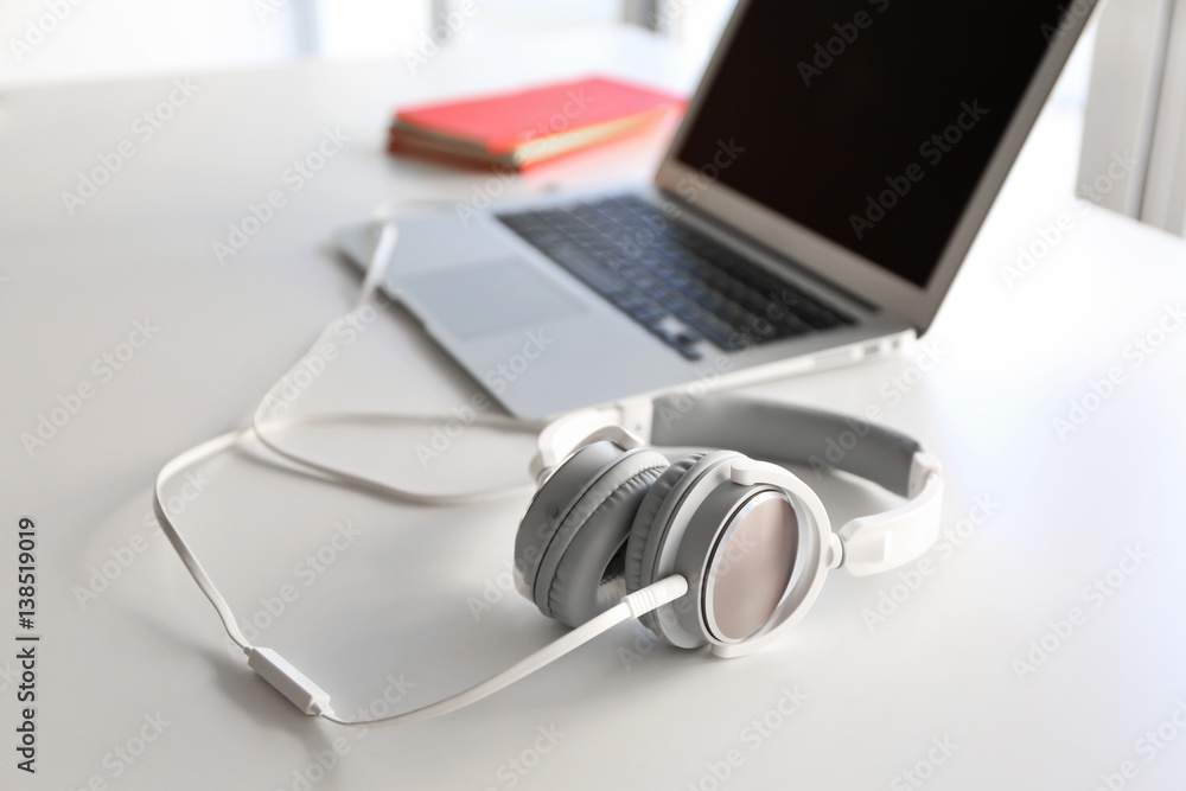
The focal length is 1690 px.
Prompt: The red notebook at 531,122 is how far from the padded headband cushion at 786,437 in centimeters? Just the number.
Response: 52.4

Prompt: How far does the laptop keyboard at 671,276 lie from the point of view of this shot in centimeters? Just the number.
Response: 93.3

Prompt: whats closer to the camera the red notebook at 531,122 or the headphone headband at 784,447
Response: headphone headband

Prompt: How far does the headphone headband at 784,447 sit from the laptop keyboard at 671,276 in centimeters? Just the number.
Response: 20.7

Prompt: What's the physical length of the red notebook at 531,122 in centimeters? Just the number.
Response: 21.2

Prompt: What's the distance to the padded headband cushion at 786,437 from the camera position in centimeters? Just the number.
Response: 74.8

